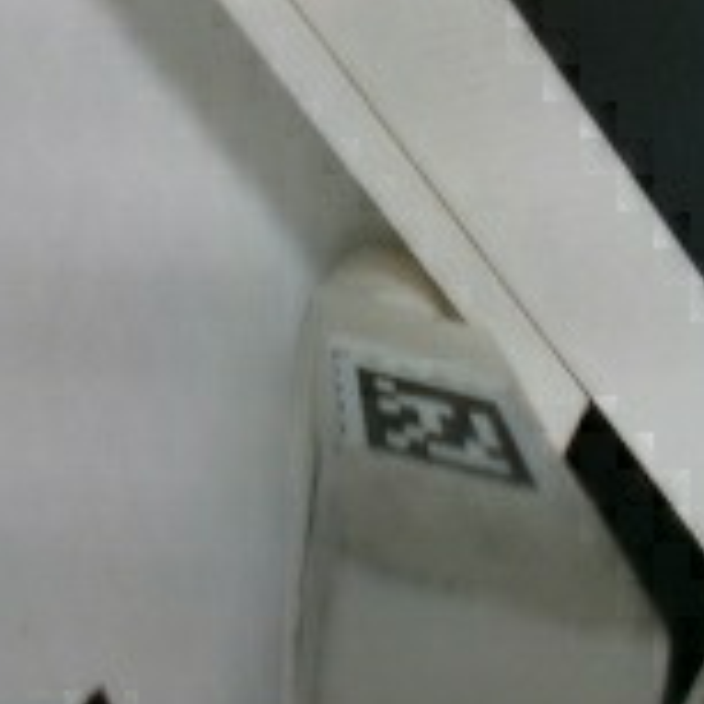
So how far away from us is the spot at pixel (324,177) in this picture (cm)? 14.8cm
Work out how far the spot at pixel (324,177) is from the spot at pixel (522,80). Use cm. 4.5cm
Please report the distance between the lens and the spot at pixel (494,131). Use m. 0.118m
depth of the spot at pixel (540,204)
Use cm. 12.1cm
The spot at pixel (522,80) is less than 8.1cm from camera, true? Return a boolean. false
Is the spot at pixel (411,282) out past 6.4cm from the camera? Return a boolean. true
